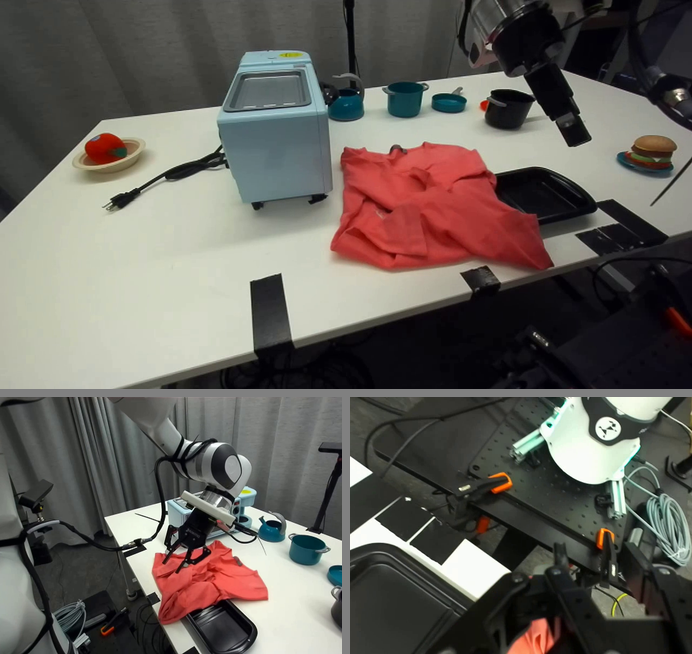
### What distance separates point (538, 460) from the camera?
I'd estimate 49.4 centimetres.

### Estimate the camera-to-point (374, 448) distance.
Maybe 42.5 centimetres.

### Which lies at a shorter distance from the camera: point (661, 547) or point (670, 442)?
Point (661, 547) sits closer.

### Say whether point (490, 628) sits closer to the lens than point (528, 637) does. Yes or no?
yes

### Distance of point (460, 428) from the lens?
Roughly 48.1 centimetres from the viewpoint.

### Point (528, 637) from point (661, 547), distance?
I get 33.9 centimetres.

